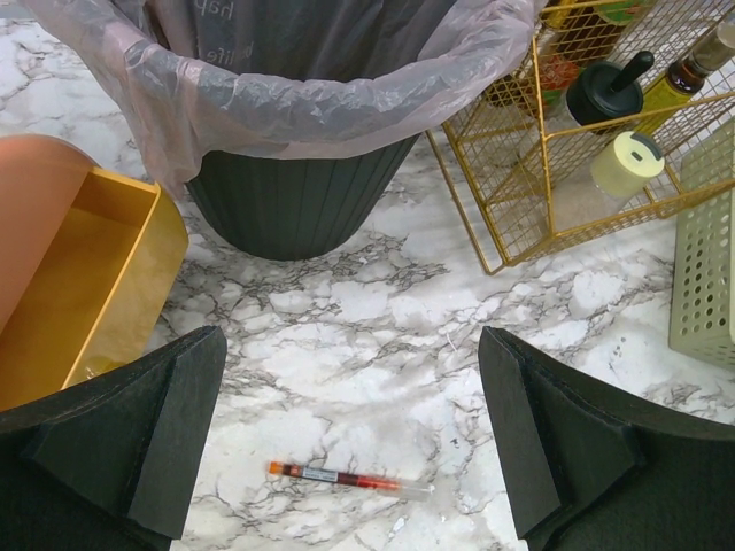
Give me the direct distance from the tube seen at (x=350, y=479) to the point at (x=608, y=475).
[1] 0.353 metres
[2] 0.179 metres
[1]

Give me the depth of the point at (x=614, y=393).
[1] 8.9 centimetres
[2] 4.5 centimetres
[1]

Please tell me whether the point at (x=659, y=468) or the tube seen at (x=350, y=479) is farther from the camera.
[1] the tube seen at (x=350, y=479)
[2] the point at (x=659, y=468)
[1]

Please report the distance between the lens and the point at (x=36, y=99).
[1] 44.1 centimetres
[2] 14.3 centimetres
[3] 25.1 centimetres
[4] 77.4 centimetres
[1]

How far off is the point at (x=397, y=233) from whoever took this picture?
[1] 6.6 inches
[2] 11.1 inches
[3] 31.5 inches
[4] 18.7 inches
[4]

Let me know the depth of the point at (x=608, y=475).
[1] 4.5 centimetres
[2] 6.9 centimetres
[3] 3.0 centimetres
[2]

